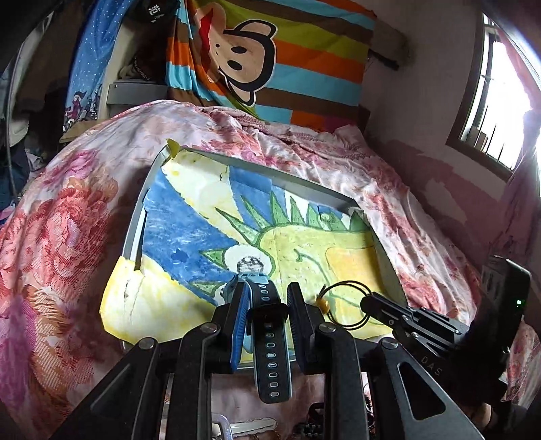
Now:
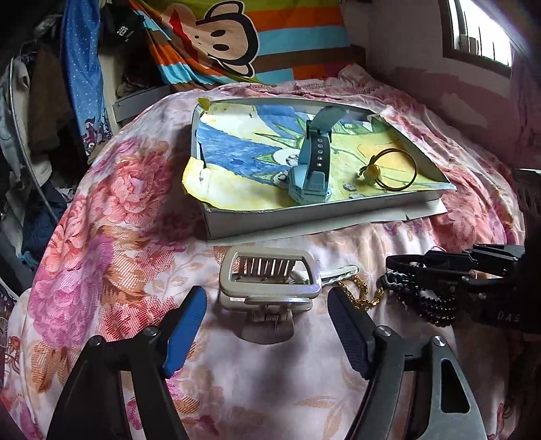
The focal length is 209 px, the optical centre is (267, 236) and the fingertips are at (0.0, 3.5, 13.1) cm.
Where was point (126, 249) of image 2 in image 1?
[48, 334]
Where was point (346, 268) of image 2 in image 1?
[263, 422]
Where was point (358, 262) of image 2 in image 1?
[278, 414]
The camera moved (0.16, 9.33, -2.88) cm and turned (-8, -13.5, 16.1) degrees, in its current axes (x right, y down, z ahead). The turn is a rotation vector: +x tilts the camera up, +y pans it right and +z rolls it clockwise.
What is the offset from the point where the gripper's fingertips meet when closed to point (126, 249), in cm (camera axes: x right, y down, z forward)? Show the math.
Match in image 1: (48, 334)
Lens distortion: too large to triangulate
Depth ≈ 15.4 cm
Right of the camera ≈ -12.5 cm
Down from the camera ≈ 1.2 cm
From the fingertips = (right, down, depth) − fingertips = (-12.5, 1.2, 15.4) − (0.0, 3.5, 13.1) = (-12.5, -2.3, 2.3) cm
Would closing now pinch that exact spot? no
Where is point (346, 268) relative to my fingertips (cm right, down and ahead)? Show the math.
Match in image 1: (263, 422)
Lens distortion: too large to triangulate
Depth ≈ 15.3 cm
Right of the camera ≈ 6.2 cm
Down from the camera ≈ 2.6 cm
From the fingertips = (right, down, depth) − fingertips = (6.2, 2.6, 15.3) − (0.0, 3.5, 13.1) = (6.2, -0.9, 2.2) cm
Would closing now pinch that exact spot? no
